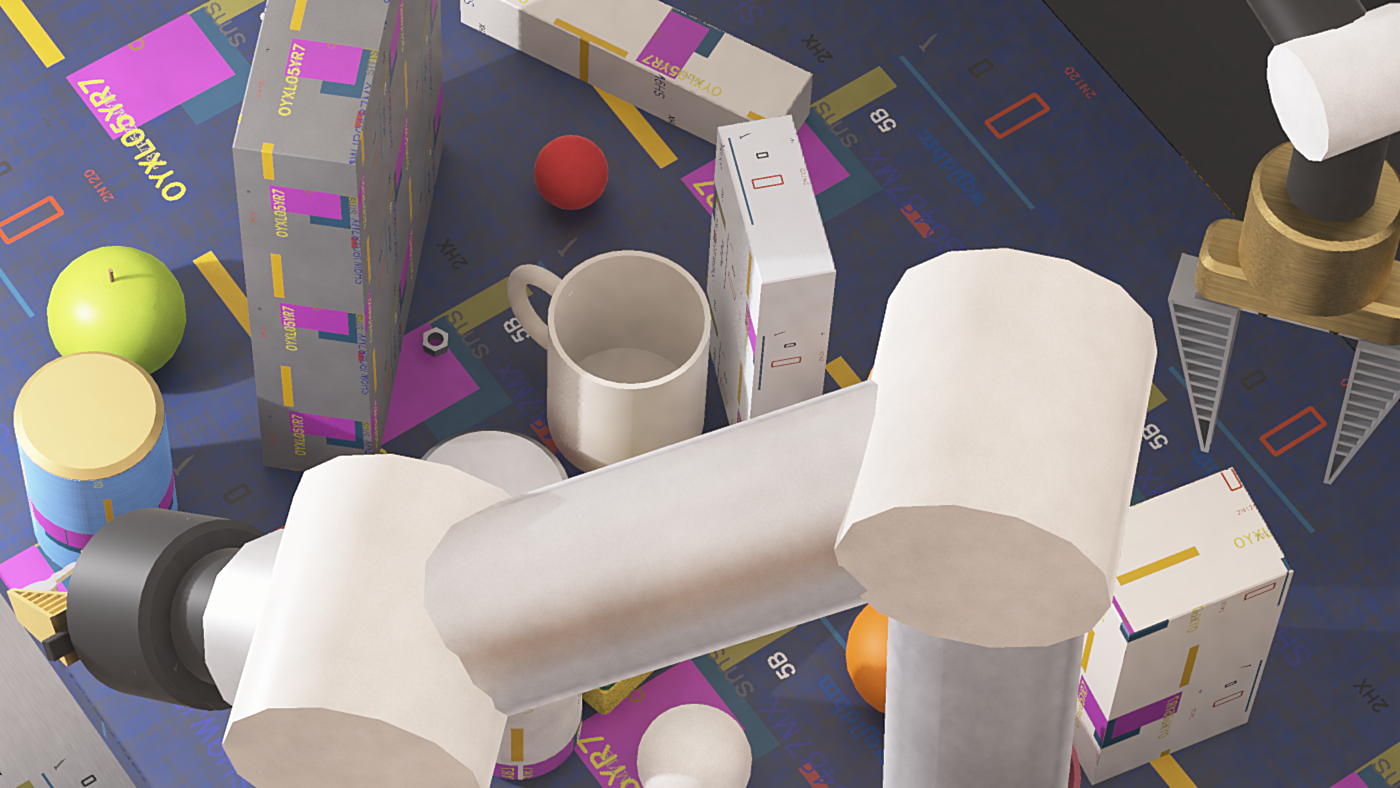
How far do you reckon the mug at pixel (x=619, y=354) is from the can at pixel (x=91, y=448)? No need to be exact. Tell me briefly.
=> Around 0.3 meters, point to point.
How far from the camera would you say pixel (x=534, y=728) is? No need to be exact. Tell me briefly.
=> 2.2 meters or so.
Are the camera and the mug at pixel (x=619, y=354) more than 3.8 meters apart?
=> no
